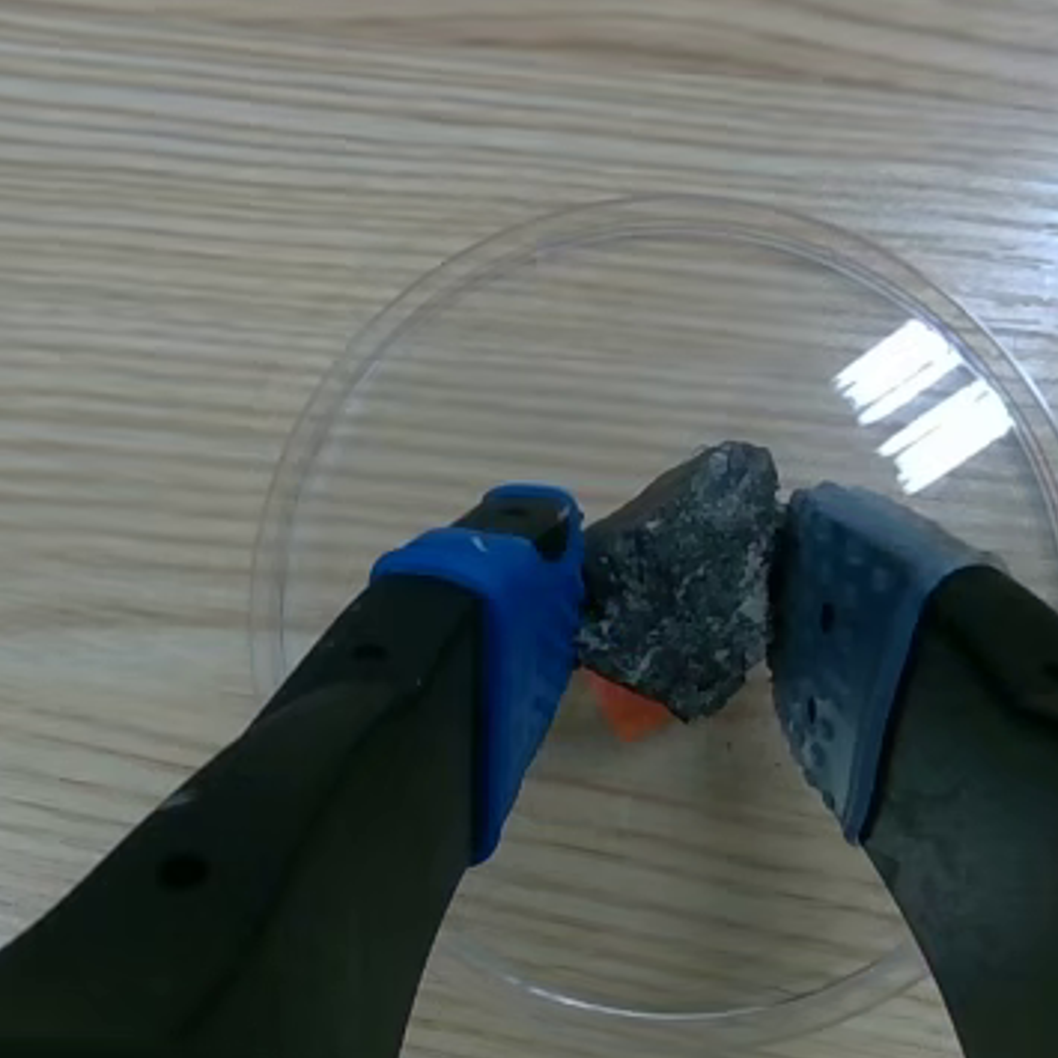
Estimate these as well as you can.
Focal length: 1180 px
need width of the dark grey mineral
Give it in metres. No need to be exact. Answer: 0.02 meters
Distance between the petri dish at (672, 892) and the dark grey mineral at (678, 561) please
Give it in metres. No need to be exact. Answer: 0.04 meters
